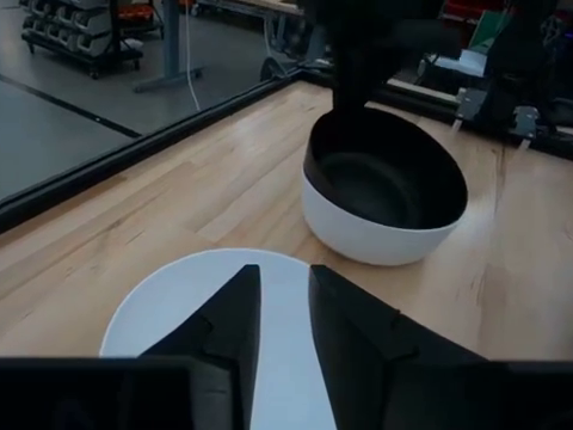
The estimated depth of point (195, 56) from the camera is 3666 mm.
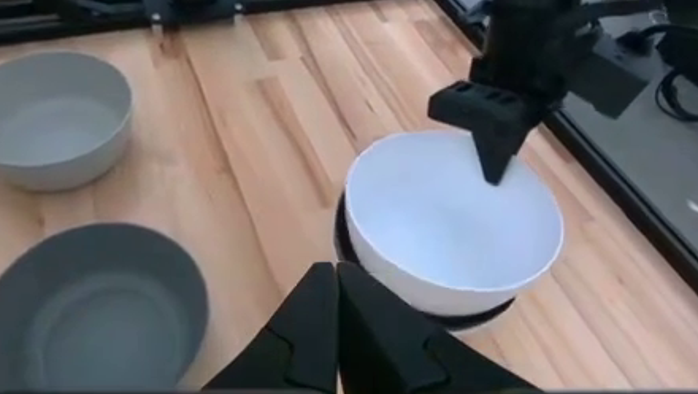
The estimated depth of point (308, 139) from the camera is 578 mm.
